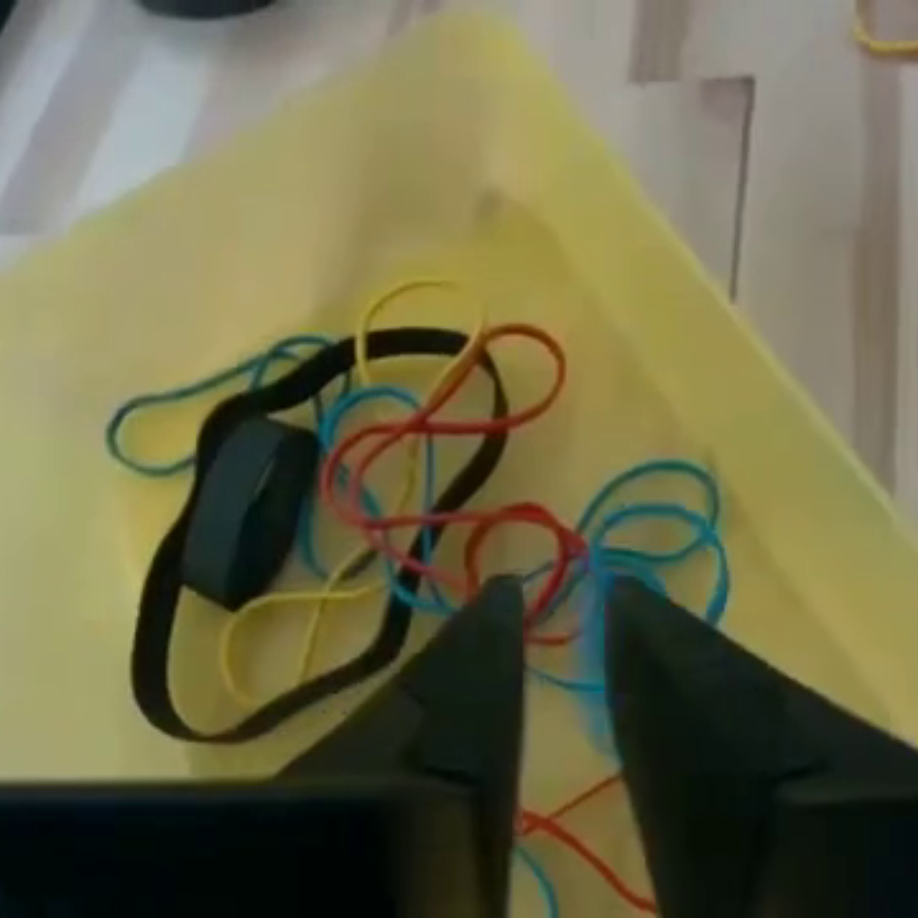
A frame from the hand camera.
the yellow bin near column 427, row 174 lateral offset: Left by 0.030 m.
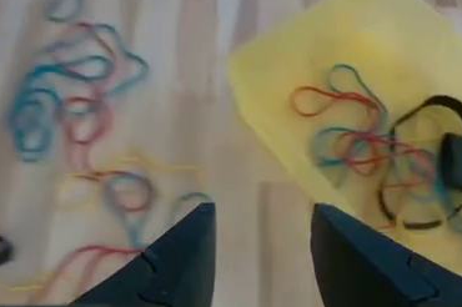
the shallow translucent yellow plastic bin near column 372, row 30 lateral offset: Right by 0.134 m.
